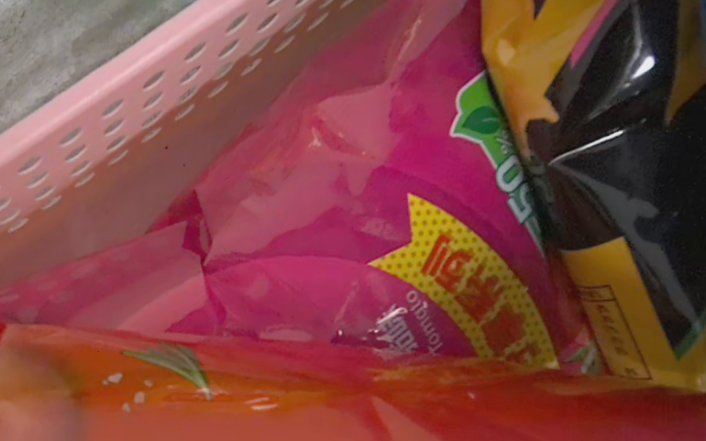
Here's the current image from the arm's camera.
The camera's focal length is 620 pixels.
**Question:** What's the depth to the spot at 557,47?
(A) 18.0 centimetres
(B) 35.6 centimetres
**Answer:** (A)

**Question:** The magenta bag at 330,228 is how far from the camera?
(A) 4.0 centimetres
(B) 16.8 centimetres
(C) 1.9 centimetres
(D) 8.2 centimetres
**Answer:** (B)

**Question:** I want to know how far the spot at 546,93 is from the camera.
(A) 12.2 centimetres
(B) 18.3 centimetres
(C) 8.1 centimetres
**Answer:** (B)

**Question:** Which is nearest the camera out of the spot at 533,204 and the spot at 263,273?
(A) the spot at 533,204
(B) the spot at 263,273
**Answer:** (B)

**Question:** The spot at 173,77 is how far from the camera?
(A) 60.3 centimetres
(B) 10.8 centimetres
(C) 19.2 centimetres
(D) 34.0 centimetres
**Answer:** (C)

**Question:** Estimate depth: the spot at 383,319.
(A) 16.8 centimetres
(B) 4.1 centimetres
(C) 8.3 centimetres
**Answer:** (A)

